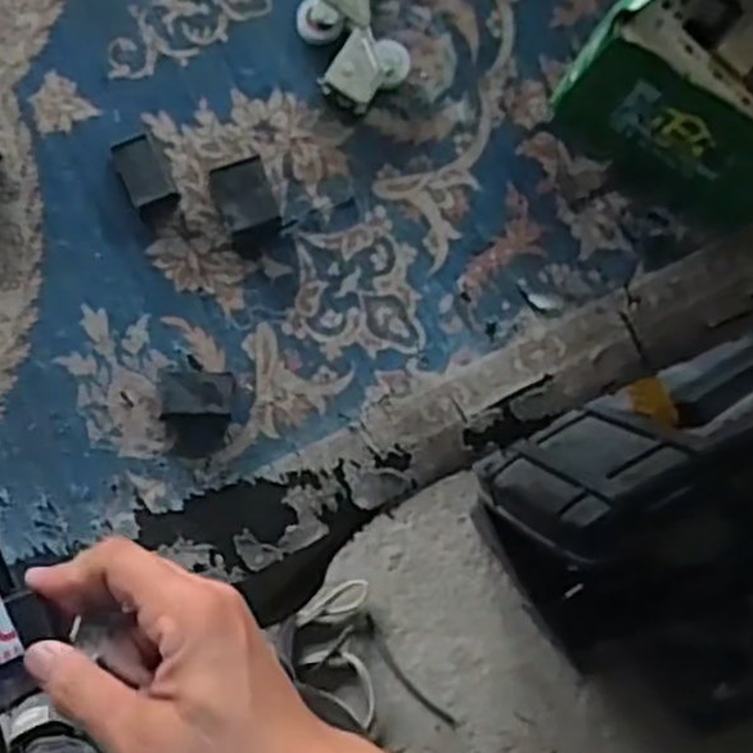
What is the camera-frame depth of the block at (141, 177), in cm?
53.2
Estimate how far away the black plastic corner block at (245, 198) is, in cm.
53.3
